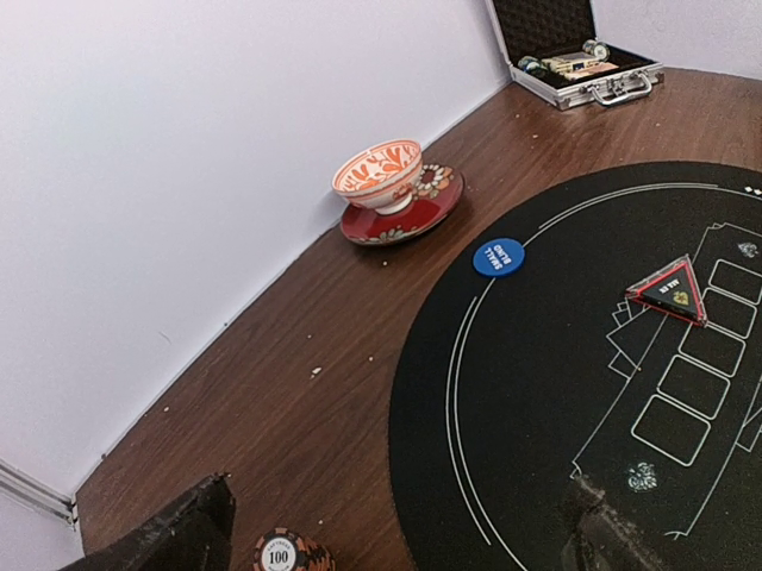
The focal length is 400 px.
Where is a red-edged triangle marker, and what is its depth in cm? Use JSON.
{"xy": [668, 290], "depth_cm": 25.7}
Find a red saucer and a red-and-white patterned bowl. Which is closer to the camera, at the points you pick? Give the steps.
Red saucer: at (437, 193), depth ~ 47.0 cm
Red-and-white patterned bowl: at (382, 187), depth ~ 41.9 cm
Compare the depths: 41.9 < 47.0
Answer: red-and-white patterned bowl
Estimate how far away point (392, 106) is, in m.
0.559
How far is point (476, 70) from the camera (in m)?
0.641
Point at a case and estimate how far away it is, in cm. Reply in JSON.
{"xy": [541, 29], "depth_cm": 60.3}
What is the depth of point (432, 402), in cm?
28.7
